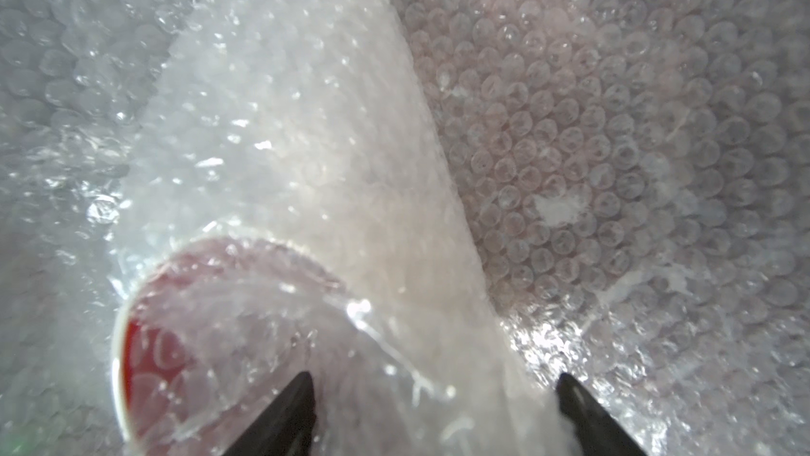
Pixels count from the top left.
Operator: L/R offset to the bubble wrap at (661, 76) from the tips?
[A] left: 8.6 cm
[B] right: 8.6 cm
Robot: B
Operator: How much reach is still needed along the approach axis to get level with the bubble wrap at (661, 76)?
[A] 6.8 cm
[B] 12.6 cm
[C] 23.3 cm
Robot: A
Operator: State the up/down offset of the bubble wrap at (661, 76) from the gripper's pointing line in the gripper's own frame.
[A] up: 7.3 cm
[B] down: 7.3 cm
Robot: A
